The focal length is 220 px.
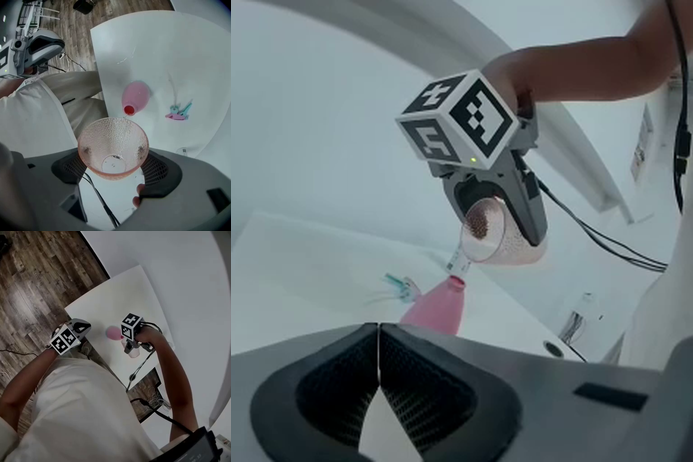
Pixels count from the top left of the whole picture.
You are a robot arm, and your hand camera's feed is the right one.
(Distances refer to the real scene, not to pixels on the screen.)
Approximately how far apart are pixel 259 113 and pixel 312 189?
10.46 inches

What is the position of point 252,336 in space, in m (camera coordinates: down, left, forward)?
(0.137, 0.235, 0.170)

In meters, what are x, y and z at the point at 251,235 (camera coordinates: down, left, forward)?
(0.016, 0.425, 0.314)

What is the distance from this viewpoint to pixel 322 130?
1.578 ft

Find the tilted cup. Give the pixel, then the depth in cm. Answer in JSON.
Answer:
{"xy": [506, 231], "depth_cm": 26.9}

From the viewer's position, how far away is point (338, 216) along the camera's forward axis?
1.981 feet

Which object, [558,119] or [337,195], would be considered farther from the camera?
[558,119]

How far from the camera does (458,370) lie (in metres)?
0.07

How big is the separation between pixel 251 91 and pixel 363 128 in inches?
13.24

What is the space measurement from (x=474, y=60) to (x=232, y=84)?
2.510 feet

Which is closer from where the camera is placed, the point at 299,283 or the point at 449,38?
the point at 299,283

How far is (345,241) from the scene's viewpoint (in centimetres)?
53.7

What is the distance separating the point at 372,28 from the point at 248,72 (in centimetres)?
37.3

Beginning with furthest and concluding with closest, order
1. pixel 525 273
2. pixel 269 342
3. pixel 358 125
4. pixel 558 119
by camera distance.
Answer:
pixel 525 273
pixel 558 119
pixel 358 125
pixel 269 342

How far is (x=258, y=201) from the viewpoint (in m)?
0.43

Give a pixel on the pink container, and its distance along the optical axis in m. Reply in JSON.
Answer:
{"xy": [438, 305], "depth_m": 0.277}

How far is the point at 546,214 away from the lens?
127.6 cm

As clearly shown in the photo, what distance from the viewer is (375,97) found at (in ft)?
1.76

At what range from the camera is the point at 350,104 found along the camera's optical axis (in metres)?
0.50
